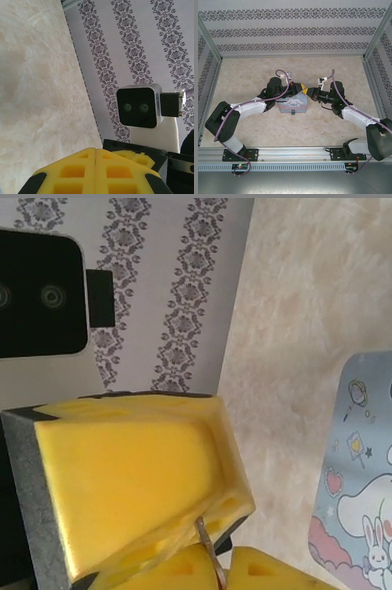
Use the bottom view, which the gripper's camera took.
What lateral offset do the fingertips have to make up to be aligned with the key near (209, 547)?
Left by 0.3 cm
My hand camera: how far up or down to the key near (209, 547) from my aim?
Up by 0.8 cm
